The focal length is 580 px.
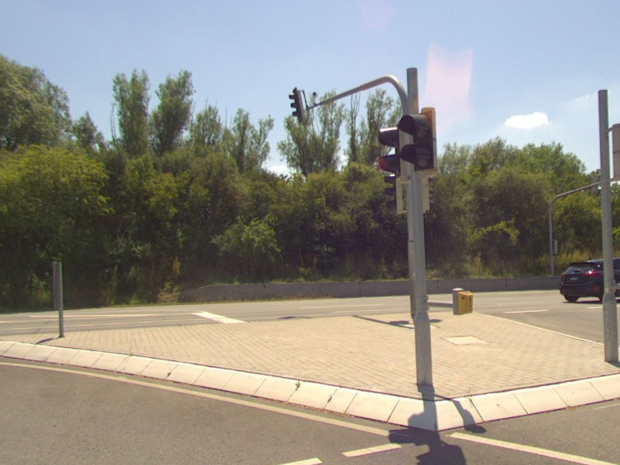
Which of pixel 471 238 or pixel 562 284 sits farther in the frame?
pixel 471 238

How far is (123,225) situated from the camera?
30.9 m

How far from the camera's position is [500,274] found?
35929 millimetres

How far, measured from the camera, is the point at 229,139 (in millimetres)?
43622

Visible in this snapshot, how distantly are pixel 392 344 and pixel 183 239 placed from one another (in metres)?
24.1

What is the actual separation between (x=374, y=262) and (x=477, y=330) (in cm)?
2526

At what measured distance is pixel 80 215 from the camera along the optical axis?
28916 mm

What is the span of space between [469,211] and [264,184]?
14691 mm

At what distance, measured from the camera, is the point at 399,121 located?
595 cm

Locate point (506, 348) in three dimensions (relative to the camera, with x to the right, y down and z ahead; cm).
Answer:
(275, 159, 784)

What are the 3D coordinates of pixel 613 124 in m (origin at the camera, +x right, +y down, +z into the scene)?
(3.50, -1.22, 6.39)

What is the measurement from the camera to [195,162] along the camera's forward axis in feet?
115

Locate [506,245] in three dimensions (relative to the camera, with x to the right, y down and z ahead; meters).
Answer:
(13.54, 0.89, 38.84)

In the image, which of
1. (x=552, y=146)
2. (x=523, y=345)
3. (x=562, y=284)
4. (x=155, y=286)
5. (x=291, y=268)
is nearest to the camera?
(x=523, y=345)

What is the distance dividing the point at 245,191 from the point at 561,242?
23078 millimetres

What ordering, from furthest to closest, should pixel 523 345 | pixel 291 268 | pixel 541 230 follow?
pixel 541 230, pixel 291 268, pixel 523 345

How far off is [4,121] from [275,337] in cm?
3410

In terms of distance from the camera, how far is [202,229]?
108ft

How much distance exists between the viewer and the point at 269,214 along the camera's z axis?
3291cm

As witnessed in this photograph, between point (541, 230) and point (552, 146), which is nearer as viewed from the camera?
point (541, 230)

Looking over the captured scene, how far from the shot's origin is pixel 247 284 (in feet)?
99.9

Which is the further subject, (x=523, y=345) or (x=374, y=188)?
(x=374, y=188)

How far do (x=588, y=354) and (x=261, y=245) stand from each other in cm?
2520
